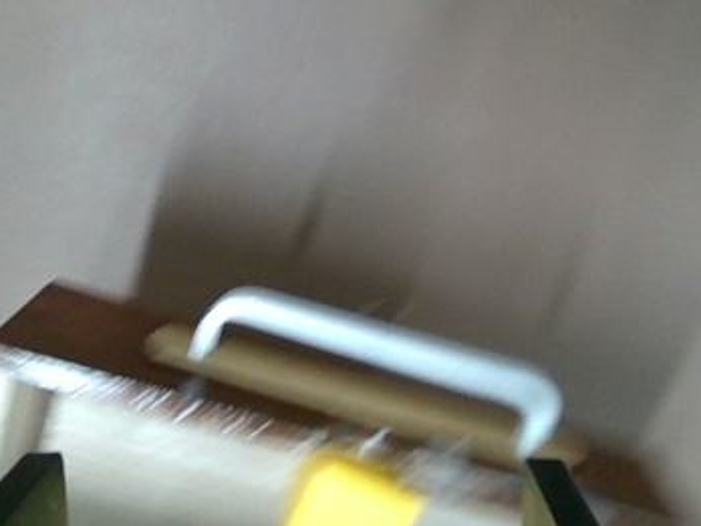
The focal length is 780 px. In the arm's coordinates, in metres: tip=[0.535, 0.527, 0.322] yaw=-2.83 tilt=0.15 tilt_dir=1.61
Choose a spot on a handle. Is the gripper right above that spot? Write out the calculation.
Handle: pixel (444, 363)
Going straight down, the gripper lands at: (351, 157)
Gap right in the image ≈ 0.045 m
Gap up in the image ≈ -0.060 m
Image right, in the arm's axes = (cos(yaw), sin(yaw)) = (cos(-2.83), sin(-2.83)) = (-0.952, -0.307)
Image up, in the arm's axes = (-sin(yaw), cos(yaw)) = (0.307, -0.952)
Move = gap right * image right + gap up * image up = 0.045 * (-0.952, -0.307) + (-0.060) * (0.307, -0.952) = (-0.061, 0.043) m
Goal = tip + move = (0.535, 0.527) + (-0.061, 0.043) = (0.474, 0.570) m
Length of the move = sqrt((-0.061)^2 + 0.043^2) = 0.075 m
Lined up (within 0.02 m)? 0.075 >= 0.02, so no
